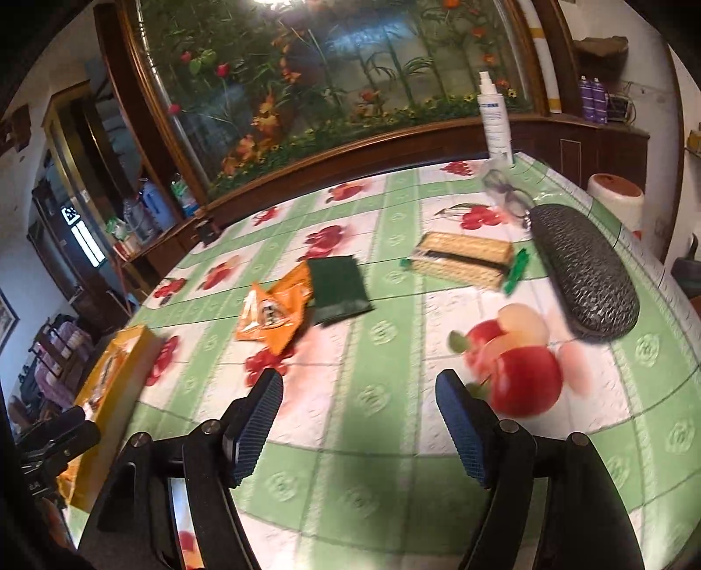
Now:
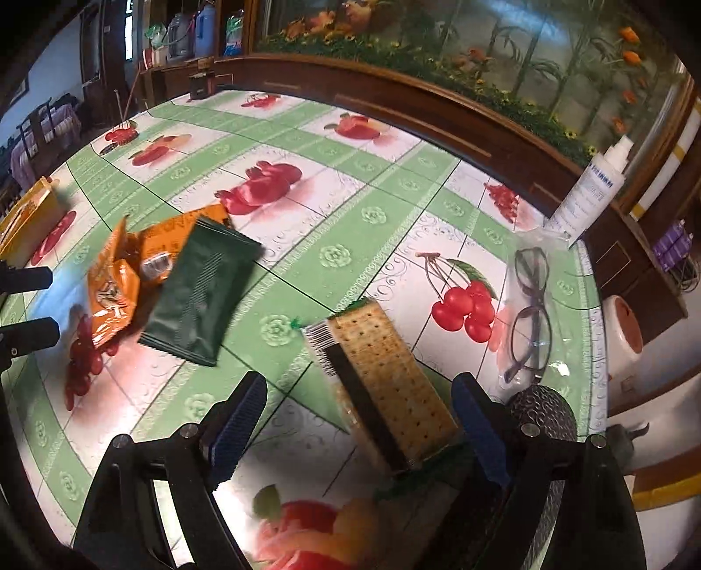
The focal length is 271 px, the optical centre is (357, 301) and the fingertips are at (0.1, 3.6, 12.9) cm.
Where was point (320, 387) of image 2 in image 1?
[438, 279]
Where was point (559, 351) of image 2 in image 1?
[538, 197]
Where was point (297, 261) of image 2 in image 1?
[378, 252]
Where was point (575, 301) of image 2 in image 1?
[536, 179]
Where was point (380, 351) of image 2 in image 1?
[449, 241]
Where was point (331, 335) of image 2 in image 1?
[423, 250]
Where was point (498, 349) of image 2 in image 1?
[509, 221]
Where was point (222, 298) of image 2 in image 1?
[355, 279]
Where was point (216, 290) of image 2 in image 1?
[348, 278]
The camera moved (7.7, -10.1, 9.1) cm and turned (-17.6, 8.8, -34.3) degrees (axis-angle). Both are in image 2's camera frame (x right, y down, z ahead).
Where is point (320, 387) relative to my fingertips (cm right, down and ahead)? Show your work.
In image 1: (438, 279)
Lens distortion: small
Without the rotation = (438, 279) rotated by (17.6, -8.8, 34.3) degrees = (422, 237)
Disparity in y = 237 - 387 = -150 px
Pixels from centre = 237 - 301 = -64 px
Depth = (focal length * move down - pixels from centre * move ahead) / disparity = (271 * (-10.1) - (-64) * 9.1) / (-150) = (-2737.1 - (-582.4)) / (-150) = -2154.7 / (-150) = 14.4 cm
Right of the camera ≈ -2.1 cm
Down from the camera ≈ 4.8 cm
From the fingertips = (right, down, depth) - fingertips = (-2.1, 4.8, 14.4) - (0.1, 3.6, 12.9) = (-2.2, 1.2, 1.5) cm
Is that point where the fingertips would close? maybe
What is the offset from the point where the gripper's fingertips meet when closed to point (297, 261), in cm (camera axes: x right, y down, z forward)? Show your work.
In image 1: (378, 252)
Lens distortion: small
Without the rotation = (378, 252) rotated by (17.6, -8.8, 34.3) degrees = (391, 175)
Disparity in x = 391 - 297 = 94 px
Pixels from centre = 391 - 357 = 34 px
Depth = (focal length * move right - pixels from centre * move ahead) / disparity = (271 * 7.7 - 34 * 9.1) / 94 = (2086.7 - 309.4) / 94 = 1777.3 / 94 = 18.9 cm
Right of the camera ≈ -4.3 cm
Down from the camera ≈ -2.9 cm
From the fingertips = (right, down, depth) - fingertips = (-4.3, -2.9, 18.9) - (0.1, 3.6, 12.9) = (-4.4, -6.5, 6.0) cm
Is that point where the fingertips would close? no
